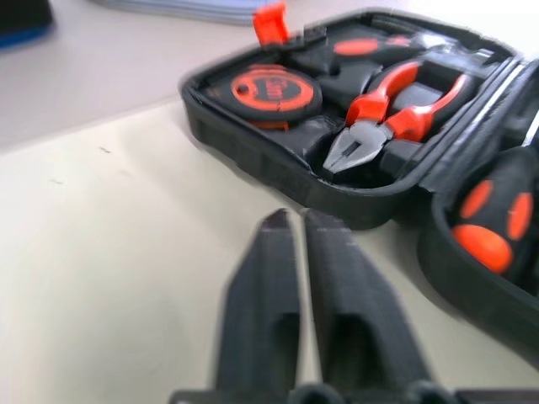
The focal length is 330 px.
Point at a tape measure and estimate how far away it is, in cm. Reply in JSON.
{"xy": [272, 96], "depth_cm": 18.5}
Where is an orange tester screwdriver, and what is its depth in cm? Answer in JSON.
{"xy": [497, 210], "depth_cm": 13.3}
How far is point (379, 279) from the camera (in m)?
0.069
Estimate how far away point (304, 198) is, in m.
0.153
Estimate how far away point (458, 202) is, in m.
0.142
